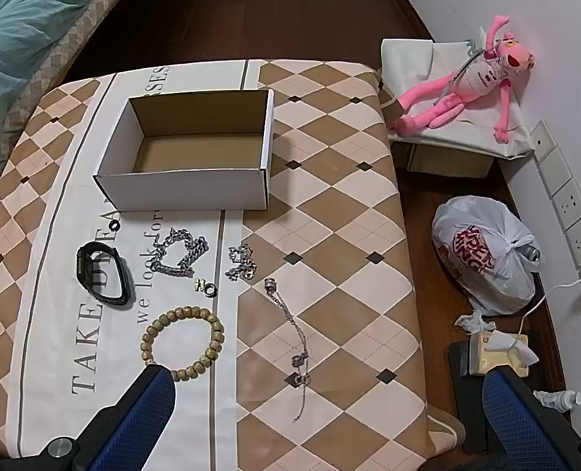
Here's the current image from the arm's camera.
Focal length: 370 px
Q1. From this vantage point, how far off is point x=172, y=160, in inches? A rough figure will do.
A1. 17 in.

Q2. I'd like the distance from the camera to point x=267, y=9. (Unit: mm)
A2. I'd estimate 1435 mm.

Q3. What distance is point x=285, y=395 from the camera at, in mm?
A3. Somewhere near 304 mm.

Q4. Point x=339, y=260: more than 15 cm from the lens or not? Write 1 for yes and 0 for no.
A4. 1

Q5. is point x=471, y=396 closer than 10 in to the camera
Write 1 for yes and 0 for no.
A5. 0

